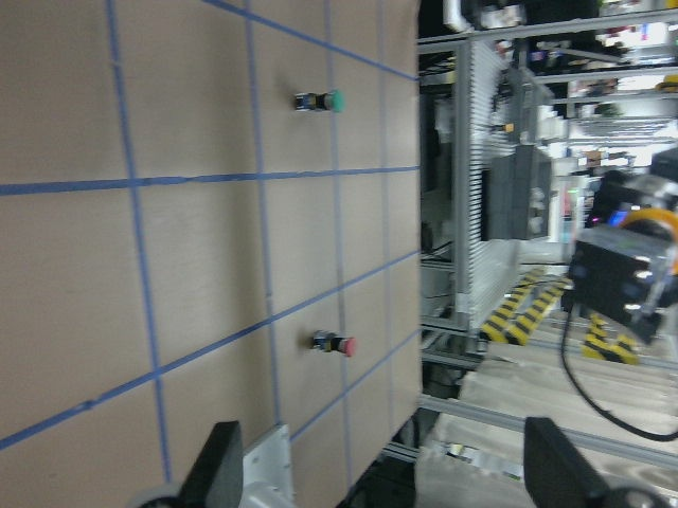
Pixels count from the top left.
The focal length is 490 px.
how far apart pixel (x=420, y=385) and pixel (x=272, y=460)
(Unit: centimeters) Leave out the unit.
78.0

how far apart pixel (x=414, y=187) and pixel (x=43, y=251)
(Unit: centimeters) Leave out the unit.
103.5

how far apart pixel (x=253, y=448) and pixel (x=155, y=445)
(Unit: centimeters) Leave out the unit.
20.8

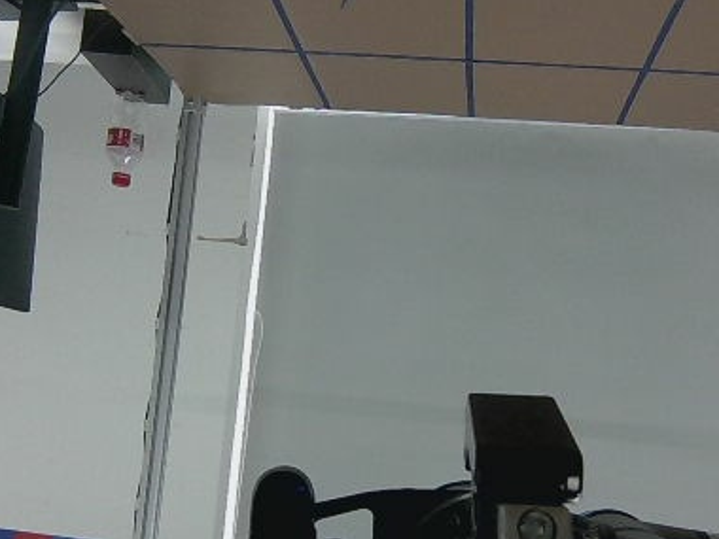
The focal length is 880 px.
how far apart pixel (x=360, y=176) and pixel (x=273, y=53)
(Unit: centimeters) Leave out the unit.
136.5

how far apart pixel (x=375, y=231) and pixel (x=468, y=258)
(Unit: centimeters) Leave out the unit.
28.4

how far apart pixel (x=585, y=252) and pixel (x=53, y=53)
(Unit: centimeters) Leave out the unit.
157.1

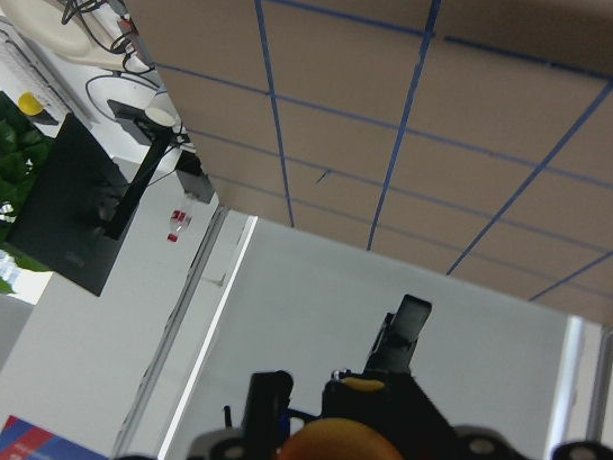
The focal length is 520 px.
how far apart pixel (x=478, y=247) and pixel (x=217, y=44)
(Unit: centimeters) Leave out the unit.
80.2

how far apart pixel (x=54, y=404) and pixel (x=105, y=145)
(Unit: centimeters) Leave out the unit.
144.3

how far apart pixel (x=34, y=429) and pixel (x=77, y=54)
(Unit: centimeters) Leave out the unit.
200.7

